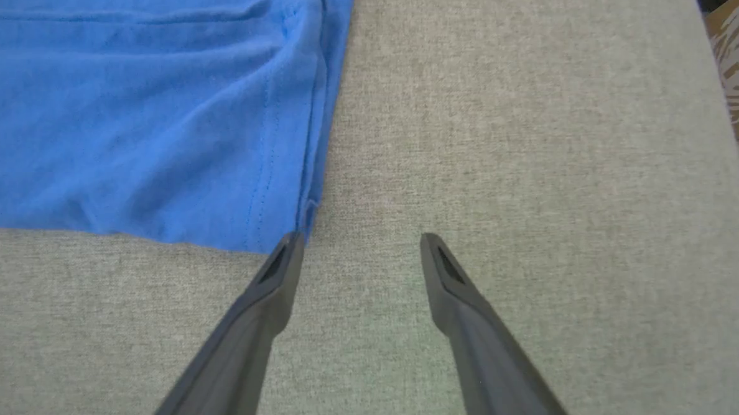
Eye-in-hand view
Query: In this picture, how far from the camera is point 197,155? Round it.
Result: About 11 cm
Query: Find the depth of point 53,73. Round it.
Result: About 12 cm
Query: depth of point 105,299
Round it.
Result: About 12 cm
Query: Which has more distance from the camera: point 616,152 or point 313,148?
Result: Point 616,152
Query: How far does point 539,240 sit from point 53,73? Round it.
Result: About 22 cm
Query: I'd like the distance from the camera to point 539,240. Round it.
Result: About 13 cm
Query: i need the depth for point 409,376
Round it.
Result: About 13 cm
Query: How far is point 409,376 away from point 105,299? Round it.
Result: About 13 cm
